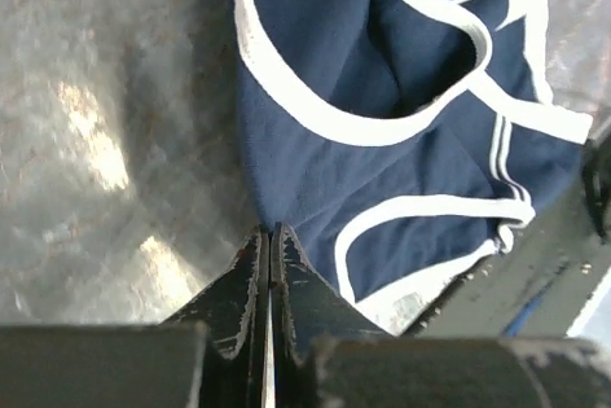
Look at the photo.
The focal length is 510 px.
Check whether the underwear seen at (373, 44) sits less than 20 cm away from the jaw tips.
yes

